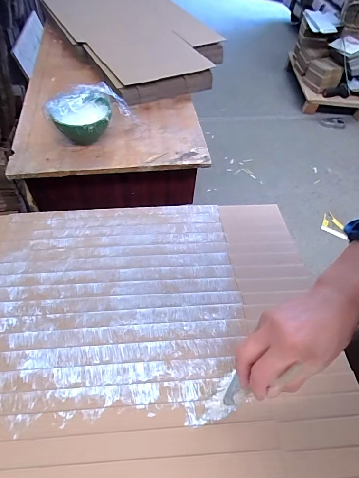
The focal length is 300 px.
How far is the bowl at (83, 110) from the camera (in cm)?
67.9
